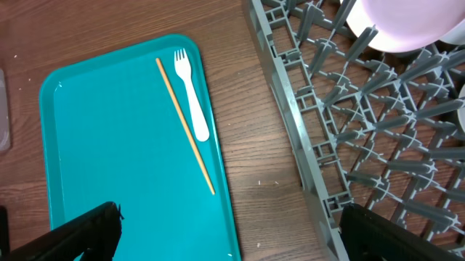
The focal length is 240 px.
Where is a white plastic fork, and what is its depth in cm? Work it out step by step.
Location: (182, 59)
Edge pixels: (178, 50), (203, 141)
Span in the image = sqrt((203 - 178)**2 + (141 - 50)**2) = 94 px
Actual span ~ 15.9 cm
Distance = focal length * actual span / span in the image = 240 * 15.9 / 94 = 40.6 cm
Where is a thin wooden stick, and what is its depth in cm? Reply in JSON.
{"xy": [158, 61], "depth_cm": 39.6}
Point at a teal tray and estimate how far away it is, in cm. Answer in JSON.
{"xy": [118, 154], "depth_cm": 39.2}
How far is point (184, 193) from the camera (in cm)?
36.4
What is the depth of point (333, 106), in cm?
32.8
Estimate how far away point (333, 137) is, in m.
0.321
